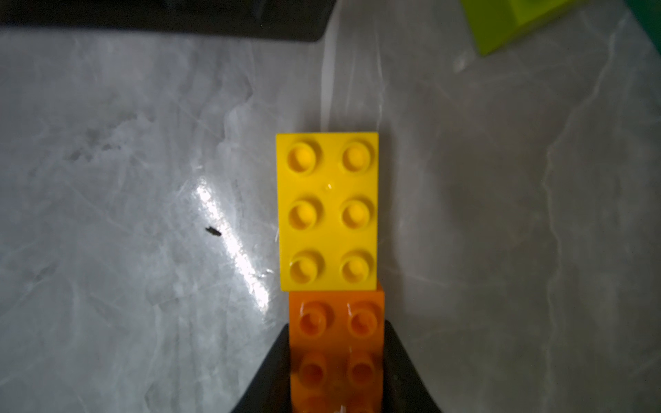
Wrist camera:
Viewing this photo on a small screen that starts at the top and scrolls down, which of the orange brick at (336, 320) or the yellow brick at (327, 164) comes into view first?
=> The yellow brick
Trimming the image from the bottom edge upward, which of the orange brick at (336, 320) or the yellow brick at (327, 164) stays visible longer?
=> The yellow brick
